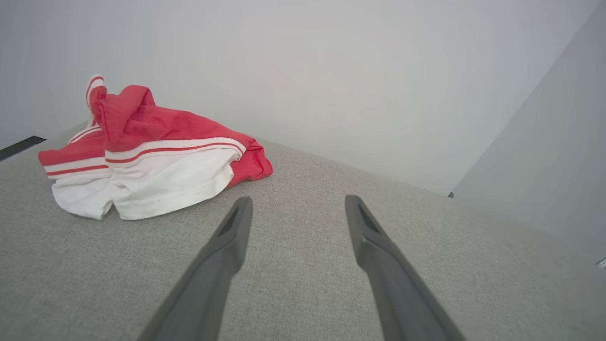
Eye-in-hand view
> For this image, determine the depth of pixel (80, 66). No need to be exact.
62 centimeters
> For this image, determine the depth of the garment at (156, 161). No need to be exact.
25 centimeters
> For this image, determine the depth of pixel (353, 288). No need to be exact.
22 centimeters
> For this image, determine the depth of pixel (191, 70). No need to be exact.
59 centimeters
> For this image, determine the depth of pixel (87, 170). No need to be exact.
23 centimeters
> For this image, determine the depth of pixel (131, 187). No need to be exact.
22 centimeters
